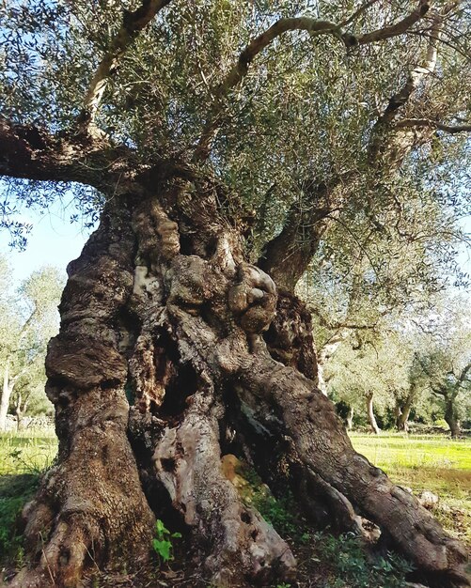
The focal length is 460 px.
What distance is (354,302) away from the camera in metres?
13.9

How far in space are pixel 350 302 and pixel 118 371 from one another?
9.66 metres

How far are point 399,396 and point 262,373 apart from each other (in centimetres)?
4178

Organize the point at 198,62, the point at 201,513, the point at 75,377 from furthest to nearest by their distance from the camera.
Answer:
the point at 198,62 → the point at 75,377 → the point at 201,513

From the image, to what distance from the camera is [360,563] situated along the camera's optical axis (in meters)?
3.59

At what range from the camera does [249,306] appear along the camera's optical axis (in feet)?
19.0

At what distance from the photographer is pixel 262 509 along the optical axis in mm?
4922

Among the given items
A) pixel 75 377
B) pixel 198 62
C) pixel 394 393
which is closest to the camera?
pixel 75 377

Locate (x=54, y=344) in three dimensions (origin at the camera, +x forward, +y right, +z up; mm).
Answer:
(5578, -2187, -609)

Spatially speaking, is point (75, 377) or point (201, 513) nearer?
point (201, 513)

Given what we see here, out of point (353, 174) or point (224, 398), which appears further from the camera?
point (353, 174)

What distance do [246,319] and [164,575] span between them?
2943 mm

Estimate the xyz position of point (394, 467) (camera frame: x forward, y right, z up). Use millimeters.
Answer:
(9945, 3432, -3747)

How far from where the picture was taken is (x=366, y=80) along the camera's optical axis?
6945 millimetres

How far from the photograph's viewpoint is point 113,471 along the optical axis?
457 centimetres

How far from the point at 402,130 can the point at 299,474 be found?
223 inches

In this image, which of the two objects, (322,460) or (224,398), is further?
(224,398)

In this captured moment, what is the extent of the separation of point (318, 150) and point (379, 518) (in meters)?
4.93

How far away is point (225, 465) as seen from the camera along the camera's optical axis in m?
5.17

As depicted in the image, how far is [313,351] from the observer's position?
7.27m

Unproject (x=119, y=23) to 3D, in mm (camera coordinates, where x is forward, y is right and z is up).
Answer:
(6160, -1547, 3629)

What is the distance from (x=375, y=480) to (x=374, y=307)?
34.1ft

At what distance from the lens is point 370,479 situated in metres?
4.15
